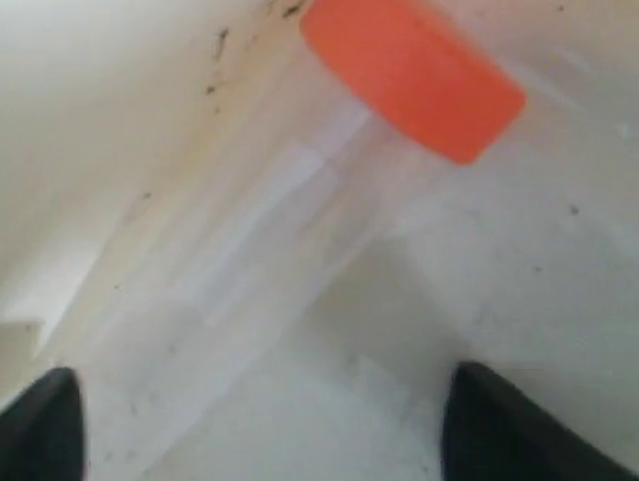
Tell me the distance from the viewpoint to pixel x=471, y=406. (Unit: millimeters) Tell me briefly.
It's 111 mm away.
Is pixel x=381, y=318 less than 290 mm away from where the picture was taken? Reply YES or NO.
YES.
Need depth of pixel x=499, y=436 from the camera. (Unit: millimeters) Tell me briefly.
I'd estimate 101 mm.
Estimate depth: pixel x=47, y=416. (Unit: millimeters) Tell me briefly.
About 98 mm.
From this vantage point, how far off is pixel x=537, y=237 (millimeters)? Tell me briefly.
I'd estimate 110 mm.
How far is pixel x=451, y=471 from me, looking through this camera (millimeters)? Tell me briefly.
I'd estimate 120 mm.
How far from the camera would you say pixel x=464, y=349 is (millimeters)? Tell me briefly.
It's roughly 117 mm from the lens.
